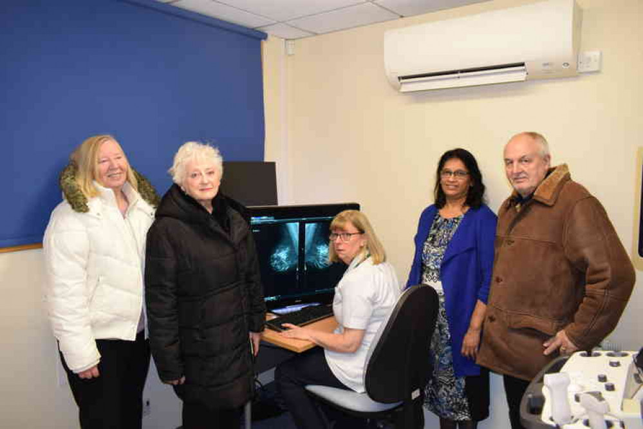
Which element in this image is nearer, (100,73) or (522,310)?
(522,310)

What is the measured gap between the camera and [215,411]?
2031 mm

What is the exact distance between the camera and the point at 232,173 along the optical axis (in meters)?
2.83

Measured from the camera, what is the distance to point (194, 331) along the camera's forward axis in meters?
1.89

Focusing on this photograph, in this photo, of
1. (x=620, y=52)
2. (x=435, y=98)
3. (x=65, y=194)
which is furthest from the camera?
(x=435, y=98)

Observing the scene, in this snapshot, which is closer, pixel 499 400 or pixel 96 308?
pixel 96 308

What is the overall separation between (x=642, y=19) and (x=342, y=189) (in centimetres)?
178

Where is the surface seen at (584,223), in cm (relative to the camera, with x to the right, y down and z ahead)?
(89, 3, 179)

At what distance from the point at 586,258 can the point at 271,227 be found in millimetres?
1346

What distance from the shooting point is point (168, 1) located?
2666 millimetres

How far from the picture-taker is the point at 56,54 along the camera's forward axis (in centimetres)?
231

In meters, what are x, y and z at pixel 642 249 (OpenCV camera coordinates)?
(0.87, 0.10, 1.43)

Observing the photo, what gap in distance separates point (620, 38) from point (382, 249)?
1.41 m

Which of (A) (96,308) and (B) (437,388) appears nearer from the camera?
(A) (96,308)

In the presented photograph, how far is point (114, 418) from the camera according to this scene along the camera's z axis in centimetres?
199

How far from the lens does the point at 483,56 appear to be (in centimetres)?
247

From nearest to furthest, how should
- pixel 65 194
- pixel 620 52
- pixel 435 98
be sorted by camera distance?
pixel 65 194 → pixel 620 52 → pixel 435 98

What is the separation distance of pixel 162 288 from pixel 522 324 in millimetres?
1314

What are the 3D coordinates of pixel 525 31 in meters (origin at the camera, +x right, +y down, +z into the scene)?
(0.91, -0.81, 2.33)

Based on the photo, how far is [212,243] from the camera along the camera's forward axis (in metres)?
1.94

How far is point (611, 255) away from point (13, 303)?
2336 mm

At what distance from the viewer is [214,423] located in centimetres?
205

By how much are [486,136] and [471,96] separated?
23 cm
